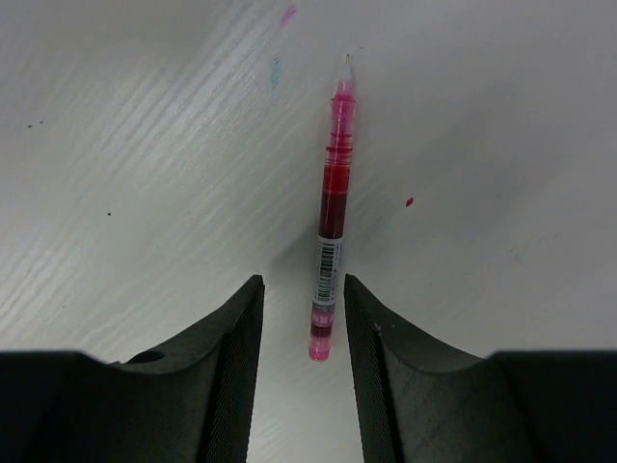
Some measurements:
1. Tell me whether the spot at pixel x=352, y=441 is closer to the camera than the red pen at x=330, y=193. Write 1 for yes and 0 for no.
0
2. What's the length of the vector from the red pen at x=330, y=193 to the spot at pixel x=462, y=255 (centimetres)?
A string stretched from the red pen at x=330, y=193 to the spot at pixel x=462, y=255 would measure 6.2 centimetres.
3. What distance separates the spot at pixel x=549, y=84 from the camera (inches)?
From where the picture was taken, the spot at pixel x=549, y=84 is about 5.2 inches away.
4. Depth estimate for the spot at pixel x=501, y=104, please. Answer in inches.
The spot at pixel x=501, y=104 lies at roughly 5.3 inches from the camera.
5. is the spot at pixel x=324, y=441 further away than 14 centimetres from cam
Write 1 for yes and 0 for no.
1
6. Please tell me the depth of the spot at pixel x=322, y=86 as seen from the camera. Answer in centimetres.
From the viewpoint of this photo, the spot at pixel x=322, y=86 is 13.3 centimetres away.
